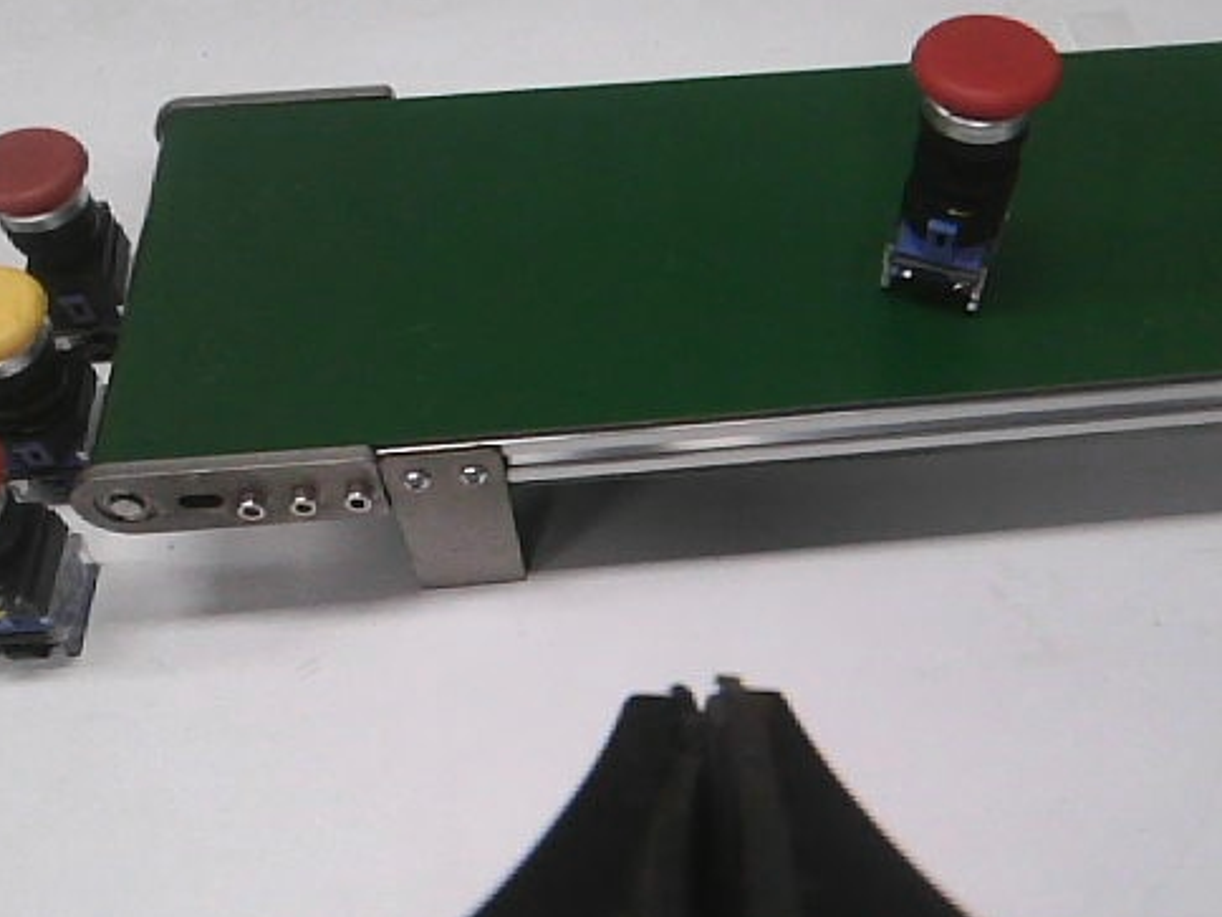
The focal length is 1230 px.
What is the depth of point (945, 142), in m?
0.327
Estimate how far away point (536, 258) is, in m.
0.383
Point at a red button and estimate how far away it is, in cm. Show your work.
Location: (988, 66)
Edge pixels: (912, 68), (1061, 68)
Size in pixels = 1061 - 912 = 149 px
True size: about 3.8 cm
Depth = focal length * true size / size in pixels = 1230 * 3.8 / 149 = 31.4 cm
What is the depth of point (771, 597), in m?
0.395
